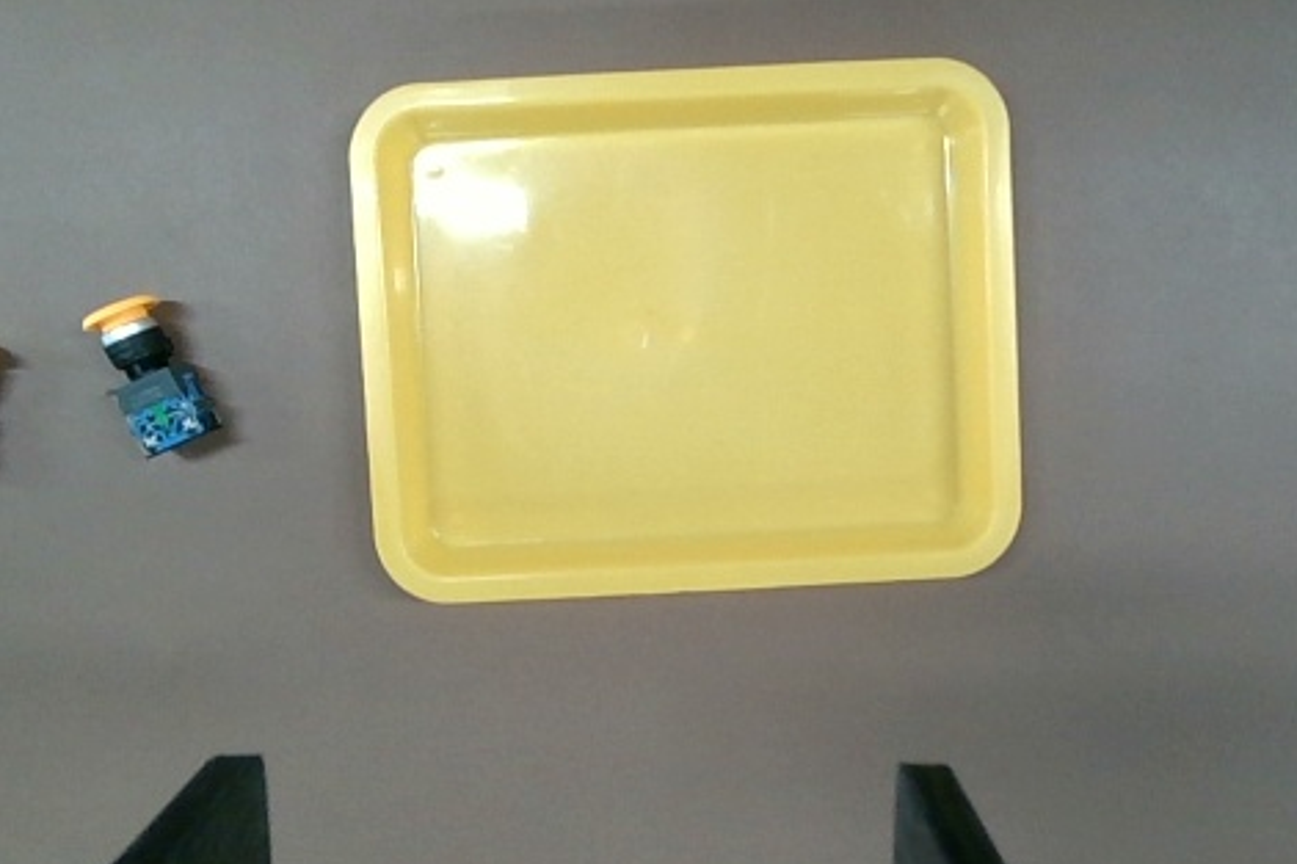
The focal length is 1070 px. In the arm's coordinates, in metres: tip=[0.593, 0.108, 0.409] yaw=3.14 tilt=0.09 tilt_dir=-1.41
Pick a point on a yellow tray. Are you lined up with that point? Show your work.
Yellow tray: pixel (691, 310)
Spot straight below the gripper: (648, 487)
Offset right in the picture ~ 0.024 m
Offset up in the picture ~ 0.095 m
Picture right, in the arm's axes = (cos(yaw), sin(yaw)) = (cos(3.14), sin(3.14)) = (-1.000, 0.002)
Picture up, in the arm's axes = (-sin(yaw), cos(yaw)) = (-0.002, -1.000)
Move = offset right * picture right + offset up * picture up = 0.024 * (-1.000, 0.002) + 0.095 * (-0.002, -1.000) = (-0.024, -0.095) m
Goal = tip + move = (0.593, 0.108) + (-0.024, -0.095) = (0.569, 0.013) m
Distance to move = sqrt((-0.024)**2 + (-0.095)**2) = 0.098 m
Lined up (within 0.02 m)? 0.098 >= 0.02, so no
